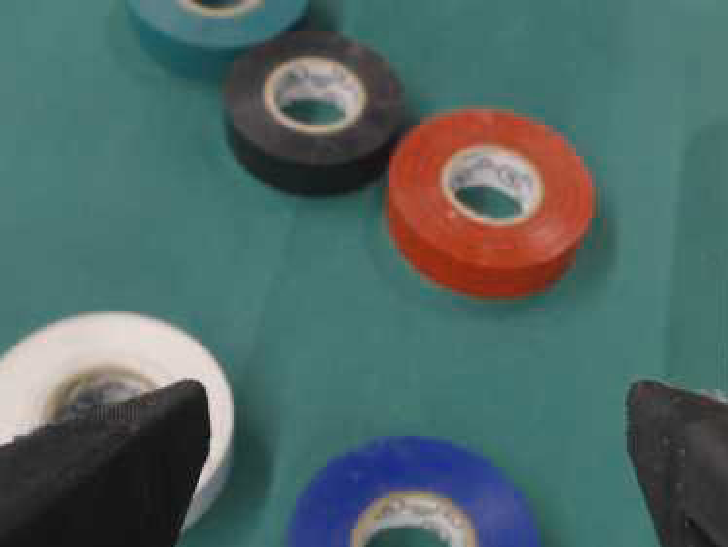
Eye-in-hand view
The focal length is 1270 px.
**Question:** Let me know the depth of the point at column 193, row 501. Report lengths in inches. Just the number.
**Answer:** 14.2

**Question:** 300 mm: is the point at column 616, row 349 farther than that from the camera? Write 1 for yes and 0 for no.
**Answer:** 1

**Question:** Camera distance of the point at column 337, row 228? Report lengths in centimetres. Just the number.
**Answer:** 44.8

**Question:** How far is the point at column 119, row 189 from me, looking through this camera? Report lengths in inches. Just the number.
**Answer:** 17.7

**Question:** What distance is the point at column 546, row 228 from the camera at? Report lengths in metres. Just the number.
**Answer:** 0.433

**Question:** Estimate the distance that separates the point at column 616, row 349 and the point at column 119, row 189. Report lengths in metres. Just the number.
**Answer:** 0.181

